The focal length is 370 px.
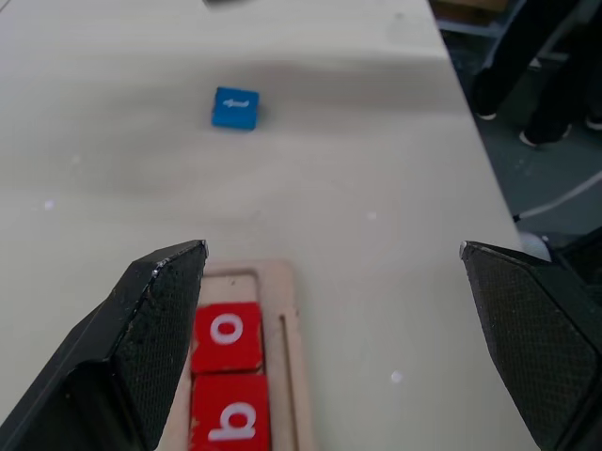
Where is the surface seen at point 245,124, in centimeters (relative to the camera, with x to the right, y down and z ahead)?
(-3.7, -6.8, 24.3)

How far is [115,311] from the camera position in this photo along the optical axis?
0.064 metres

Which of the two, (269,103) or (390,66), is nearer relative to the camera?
(269,103)

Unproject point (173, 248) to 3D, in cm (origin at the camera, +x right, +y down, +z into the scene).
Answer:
(-3.1, 0.5, 8.9)

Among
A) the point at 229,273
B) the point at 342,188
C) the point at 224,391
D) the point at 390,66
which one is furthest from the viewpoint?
the point at 390,66

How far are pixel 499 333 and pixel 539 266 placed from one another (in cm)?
1.8

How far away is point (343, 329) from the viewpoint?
18.0 cm

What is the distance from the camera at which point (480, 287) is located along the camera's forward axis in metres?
0.091

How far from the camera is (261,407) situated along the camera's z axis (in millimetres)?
151

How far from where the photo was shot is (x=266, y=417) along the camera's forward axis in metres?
0.150

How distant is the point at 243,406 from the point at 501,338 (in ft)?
0.355

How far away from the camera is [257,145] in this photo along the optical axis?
0.238 m

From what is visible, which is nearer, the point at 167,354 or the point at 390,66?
the point at 167,354

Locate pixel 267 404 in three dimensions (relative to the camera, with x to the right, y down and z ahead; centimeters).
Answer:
(-1.4, 7.4, 15.4)

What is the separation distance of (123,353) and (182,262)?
0.091 feet

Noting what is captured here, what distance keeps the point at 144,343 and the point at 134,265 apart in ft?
0.057

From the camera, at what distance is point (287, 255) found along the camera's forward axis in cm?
19.8

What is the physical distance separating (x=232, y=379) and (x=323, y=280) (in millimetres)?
66

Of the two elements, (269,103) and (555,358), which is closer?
(555,358)

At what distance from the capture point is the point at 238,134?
24.0cm

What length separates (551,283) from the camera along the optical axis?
0.227 ft

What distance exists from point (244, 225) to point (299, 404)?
95mm

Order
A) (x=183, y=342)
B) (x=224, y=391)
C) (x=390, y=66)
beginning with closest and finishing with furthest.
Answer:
(x=183, y=342), (x=224, y=391), (x=390, y=66)
